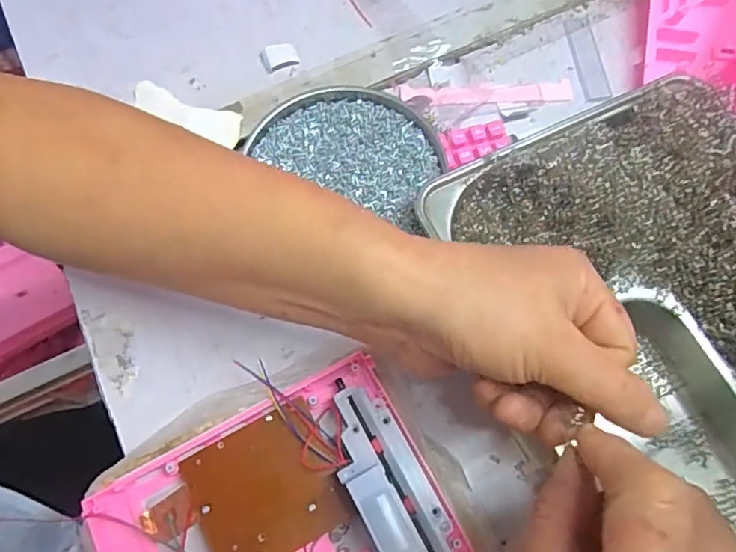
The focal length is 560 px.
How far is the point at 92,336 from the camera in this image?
354 mm

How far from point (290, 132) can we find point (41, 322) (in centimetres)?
54.6

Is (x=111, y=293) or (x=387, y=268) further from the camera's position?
(x=111, y=293)

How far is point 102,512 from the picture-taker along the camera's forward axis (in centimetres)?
28.6

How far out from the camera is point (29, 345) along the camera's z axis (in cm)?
74.9

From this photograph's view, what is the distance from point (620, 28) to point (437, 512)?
15.02 inches

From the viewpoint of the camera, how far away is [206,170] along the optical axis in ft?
0.76

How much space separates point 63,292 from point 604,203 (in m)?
0.73

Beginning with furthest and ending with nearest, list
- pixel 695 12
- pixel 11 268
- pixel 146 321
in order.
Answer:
1. pixel 11 268
2. pixel 695 12
3. pixel 146 321

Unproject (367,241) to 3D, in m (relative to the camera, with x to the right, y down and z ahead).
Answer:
(0.000, -0.014, 0.218)

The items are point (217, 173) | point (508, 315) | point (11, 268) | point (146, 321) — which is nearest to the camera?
point (508, 315)

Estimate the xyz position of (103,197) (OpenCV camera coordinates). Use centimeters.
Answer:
(-11.0, -3.3, 23.2)

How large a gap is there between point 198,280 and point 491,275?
5.09 inches

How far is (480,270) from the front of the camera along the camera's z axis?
0.697ft

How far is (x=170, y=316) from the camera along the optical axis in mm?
359

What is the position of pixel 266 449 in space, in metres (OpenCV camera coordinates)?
(-0.054, 0.092, 0.294)

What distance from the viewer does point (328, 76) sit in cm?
41.0

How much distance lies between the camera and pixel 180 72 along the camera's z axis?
41.1 centimetres

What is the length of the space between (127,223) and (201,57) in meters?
0.23

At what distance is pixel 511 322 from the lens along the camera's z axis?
0.20 meters

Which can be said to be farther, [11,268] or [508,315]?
[11,268]

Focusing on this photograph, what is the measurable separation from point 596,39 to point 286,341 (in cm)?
32.7

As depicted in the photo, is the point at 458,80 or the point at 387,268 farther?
the point at 458,80
